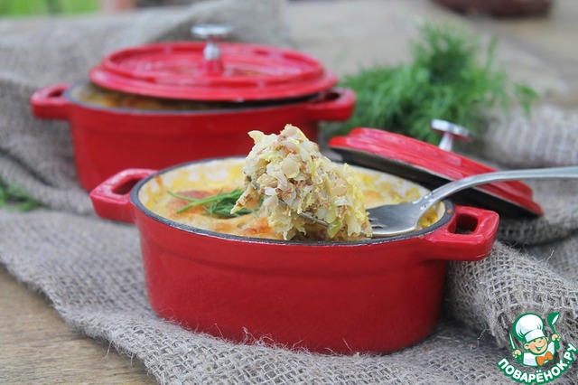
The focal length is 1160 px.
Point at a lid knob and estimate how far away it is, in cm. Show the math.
Position in the image: (211, 44)
Opposite edges: (209, 24), (214, 73)
Apparent size = √((214 - 209)² + (73 - 24)²) = 49 px
Physical size ≈ 2.4 cm
Depth = focal length × physical size / apparent size = 1160 × 2.4 / 49 = 56.8 cm
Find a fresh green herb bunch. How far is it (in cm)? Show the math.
Position in the image: (434, 86)
Opposite edges: (357, 102), (532, 89)
Apparent size = √((532 - 357)² + (102 - 89)²) = 175 px
Physical size ≈ 9.6 cm
Depth = focal length × physical size / apparent size = 1160 × 9.6 / 175 = 63.6 cm
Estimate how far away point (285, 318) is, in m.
0.425
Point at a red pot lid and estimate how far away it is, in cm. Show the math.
Position in the image: (212, 72)
Opposite edges: (91, 70), (335, 76)
Apparent size = √((335 - 91)² + (76 - 70)²) = 244 px
Physical size ≈ 12.0 cm
Depth = focal length × physical size / apparent size = 1160 × 12.0 / 244 = 57.0 cm
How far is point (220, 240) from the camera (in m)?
0.417
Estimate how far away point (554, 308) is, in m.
0.422
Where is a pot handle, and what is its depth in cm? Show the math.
Position in the image: (463, 239)
Opposite edges: (426, 256), (498, 218)
Apparent size = √((498 - 426)² + (256 - 218)²) = 81 px
Physical size ≈ 3.0 cm
Depth = focal length × physical size / apparent size = 1160 × 3.0 / 81 = 43.0 cm
